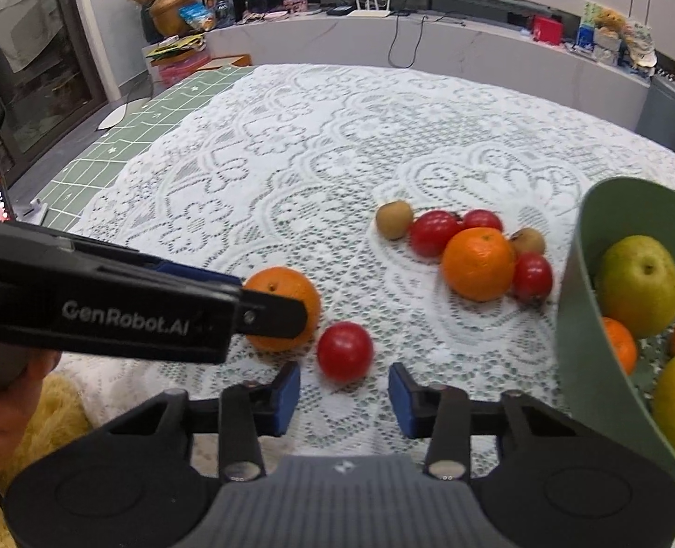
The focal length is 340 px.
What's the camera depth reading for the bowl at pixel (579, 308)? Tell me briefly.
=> The depth is 11.9 cm.
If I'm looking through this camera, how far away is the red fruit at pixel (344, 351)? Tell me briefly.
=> 17.0 cm from the camera.
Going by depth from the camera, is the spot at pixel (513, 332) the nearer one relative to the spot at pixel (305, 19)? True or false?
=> True
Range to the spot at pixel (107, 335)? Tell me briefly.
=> The camera is 6.7 cm from the spot at pixel (107, 335).
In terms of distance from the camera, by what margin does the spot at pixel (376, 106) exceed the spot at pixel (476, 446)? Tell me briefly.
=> 24.1 cm behind.
